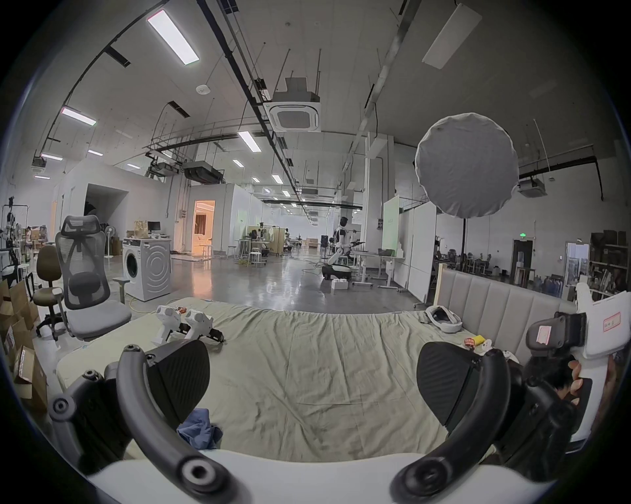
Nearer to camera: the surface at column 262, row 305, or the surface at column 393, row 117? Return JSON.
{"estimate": "surface at column 262, row 305"}
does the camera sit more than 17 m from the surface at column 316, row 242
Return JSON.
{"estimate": false}
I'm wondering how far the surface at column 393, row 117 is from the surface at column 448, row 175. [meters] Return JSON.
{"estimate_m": 5.15}
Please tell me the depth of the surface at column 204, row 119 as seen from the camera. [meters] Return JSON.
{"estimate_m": 4.55}
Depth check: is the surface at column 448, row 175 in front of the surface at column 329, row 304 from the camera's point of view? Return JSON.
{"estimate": true}
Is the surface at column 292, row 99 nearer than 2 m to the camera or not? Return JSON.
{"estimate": false}
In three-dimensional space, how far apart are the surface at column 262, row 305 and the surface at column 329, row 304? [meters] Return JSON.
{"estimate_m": 0.99}
